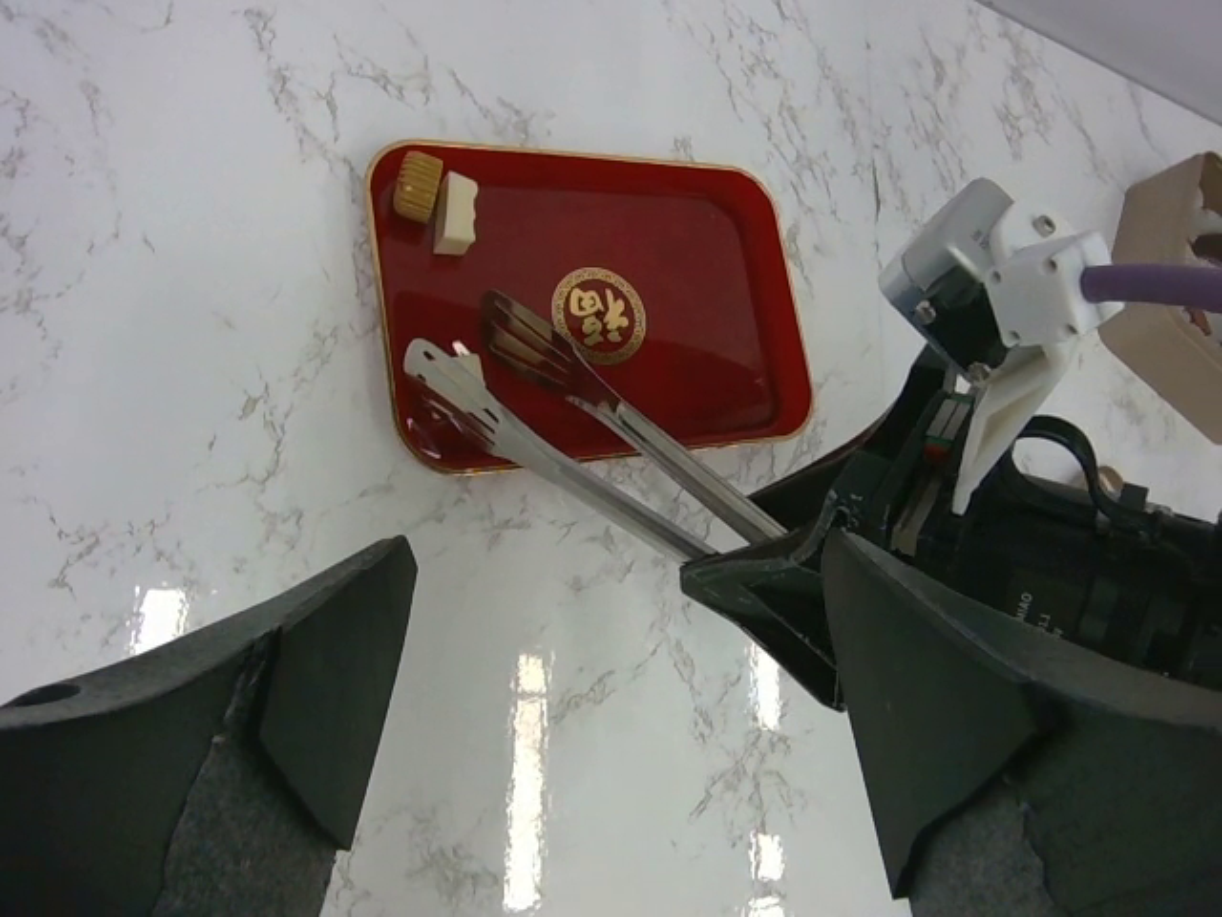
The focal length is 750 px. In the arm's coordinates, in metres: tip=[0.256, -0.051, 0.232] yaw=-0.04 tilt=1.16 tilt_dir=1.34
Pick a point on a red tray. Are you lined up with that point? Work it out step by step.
Red tray: pixel (663, 247)
Going straight down, the gripper lands at: (428, 608)
Offset right in the image ≈ 0.120 m
Offset up in the image ≈ 0.209 m
Image right, in the arm's axes = (cos(yaw), sin(yaw)) = (cos(-0.04), sin(-0.04)) = (0.999, -0.040)
Image up, in the arm's axes = (-sin(yaw), cos(yaw)) = (0.040, 0.999)
Move = offset right × image right + offset up × image up = 0.120 × (0.999, -0.040) + 0.209 × (0.040, 0.999) = (0.128, 0.204) m
New position = tip + move = (0.256, -0.051) + (0.128, 0.204) = (0.384, 0.153) m
Distance to move = √(0.128² + 0.204²) = 0.241 m
Lined up (within 0.02 m)? 0.241 ≥ 0.02, so no
